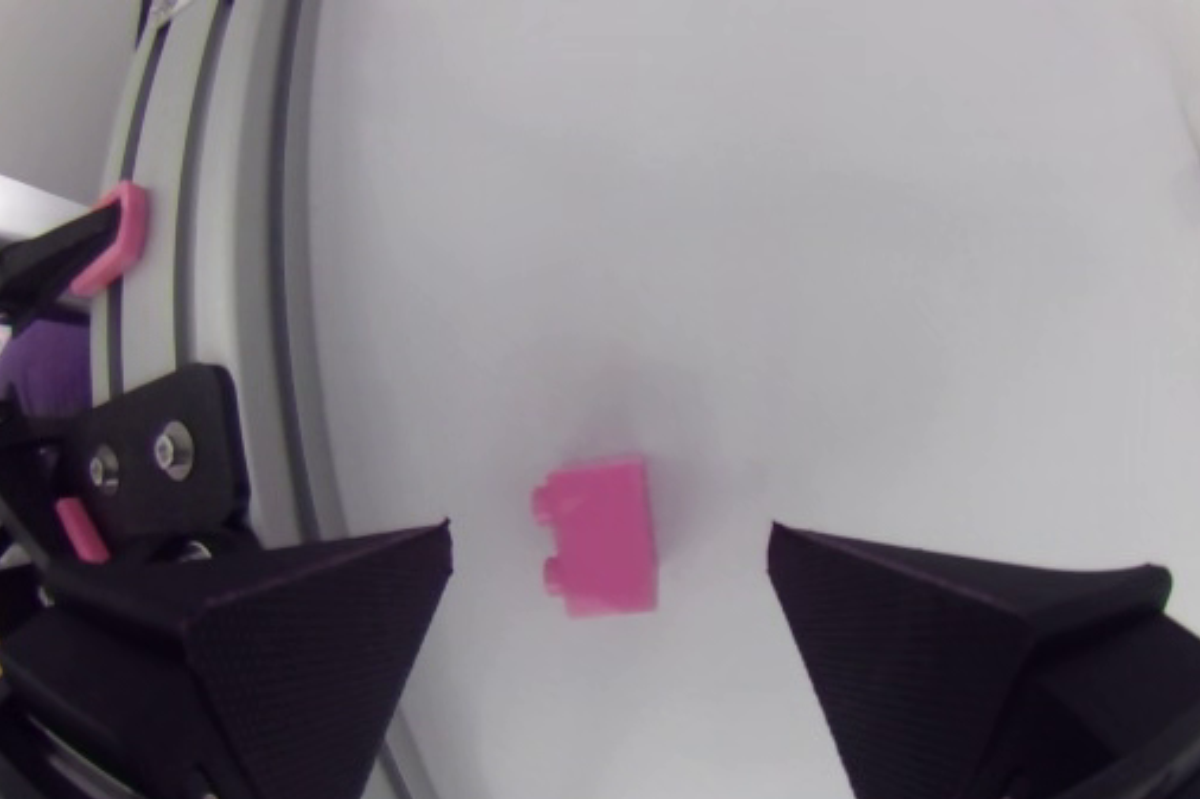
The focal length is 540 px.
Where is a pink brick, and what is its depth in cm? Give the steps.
Position in the image: (598, 534)
Endpoints: (554, 542), (653, 532)
Size in pixels = √((653 − 554)² + (542 − 532)²) = 100 px
Real size ≈ 2.0 cm
Depth = focal length × real size / size in pixels = 540 × 2.0 / 100 = 10.8 cm
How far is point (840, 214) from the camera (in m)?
0.135
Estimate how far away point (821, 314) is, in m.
0.135
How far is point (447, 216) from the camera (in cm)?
14.3
